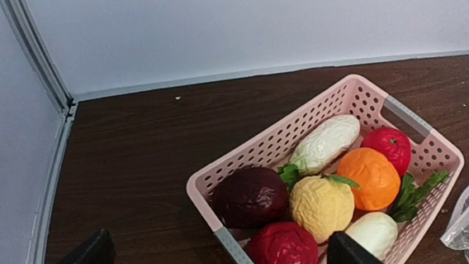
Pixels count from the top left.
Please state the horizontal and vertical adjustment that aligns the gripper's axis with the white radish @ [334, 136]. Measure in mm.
150 to the right; 90 down
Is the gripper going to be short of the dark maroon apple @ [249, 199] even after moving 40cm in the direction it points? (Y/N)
N
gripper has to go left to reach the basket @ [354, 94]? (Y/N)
N
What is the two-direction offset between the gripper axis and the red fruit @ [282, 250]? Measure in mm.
59 to the right; 131 down
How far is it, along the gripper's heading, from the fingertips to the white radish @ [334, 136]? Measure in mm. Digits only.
232
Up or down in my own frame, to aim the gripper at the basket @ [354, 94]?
down
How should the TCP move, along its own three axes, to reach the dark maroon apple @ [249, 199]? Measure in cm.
3.0 to the right; 11.2 down; 14.4 forward
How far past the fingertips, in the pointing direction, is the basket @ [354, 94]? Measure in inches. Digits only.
11.5
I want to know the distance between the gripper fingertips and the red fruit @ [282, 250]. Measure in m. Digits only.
0.170
